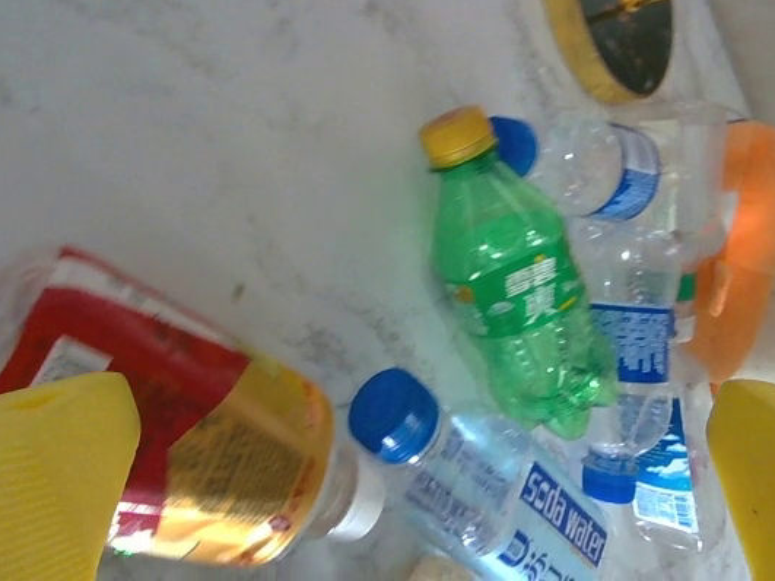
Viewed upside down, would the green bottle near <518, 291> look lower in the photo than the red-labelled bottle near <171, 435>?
yes
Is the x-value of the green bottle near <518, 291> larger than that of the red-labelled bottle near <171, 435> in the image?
yes
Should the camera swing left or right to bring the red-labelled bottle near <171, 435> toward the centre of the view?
left
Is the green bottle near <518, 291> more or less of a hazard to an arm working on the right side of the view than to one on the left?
more
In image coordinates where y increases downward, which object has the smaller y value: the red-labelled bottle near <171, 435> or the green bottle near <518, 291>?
the green bottle
